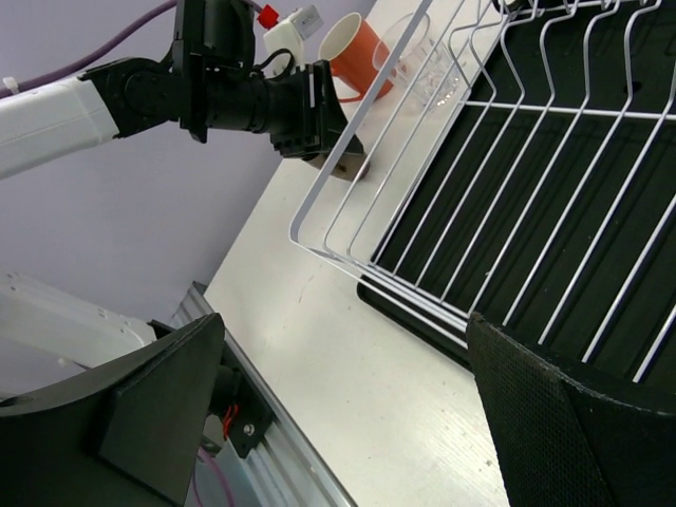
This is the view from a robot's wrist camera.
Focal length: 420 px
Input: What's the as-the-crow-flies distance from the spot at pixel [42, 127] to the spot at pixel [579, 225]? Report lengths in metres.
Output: 0.44 m
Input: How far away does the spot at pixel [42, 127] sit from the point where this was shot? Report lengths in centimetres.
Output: 34 cm
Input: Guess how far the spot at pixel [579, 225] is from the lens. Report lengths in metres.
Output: 0.33 m
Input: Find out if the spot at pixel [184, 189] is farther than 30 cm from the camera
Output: yep
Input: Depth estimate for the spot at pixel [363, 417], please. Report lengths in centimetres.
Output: 43 cm
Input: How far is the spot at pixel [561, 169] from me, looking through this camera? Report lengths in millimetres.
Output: 355 mm
